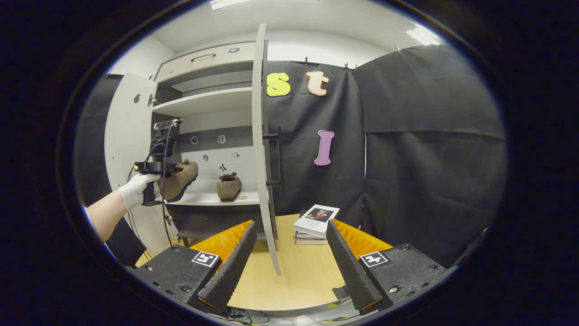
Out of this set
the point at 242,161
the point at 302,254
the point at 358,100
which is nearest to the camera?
the point at 302,254

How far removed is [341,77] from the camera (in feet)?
3.203

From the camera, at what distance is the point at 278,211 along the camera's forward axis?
1099 mm

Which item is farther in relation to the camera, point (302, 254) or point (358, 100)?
point (358, 100)

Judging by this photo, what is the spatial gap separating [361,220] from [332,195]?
1.525ft

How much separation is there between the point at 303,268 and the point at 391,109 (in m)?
1.133

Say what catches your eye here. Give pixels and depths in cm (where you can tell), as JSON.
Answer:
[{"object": "table", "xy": [294, 271], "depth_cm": 44.6}, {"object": "black handle", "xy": [280, 155]}]

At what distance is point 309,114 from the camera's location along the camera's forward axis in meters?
1.039

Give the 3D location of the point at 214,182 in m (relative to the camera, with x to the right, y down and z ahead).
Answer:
(-0.420, 0.105, 0.727)

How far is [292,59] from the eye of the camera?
0.945 meters

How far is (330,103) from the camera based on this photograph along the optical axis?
102.9cm

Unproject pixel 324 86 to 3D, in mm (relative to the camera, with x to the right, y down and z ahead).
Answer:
(286, -742, 1005)

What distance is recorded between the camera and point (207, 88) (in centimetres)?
60.7

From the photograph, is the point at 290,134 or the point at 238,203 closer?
the point at 238,203

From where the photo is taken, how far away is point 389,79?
2.055 feet

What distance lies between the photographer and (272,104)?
3.236 feet

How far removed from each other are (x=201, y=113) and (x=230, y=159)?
351 millimetres

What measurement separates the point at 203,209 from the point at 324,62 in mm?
1614
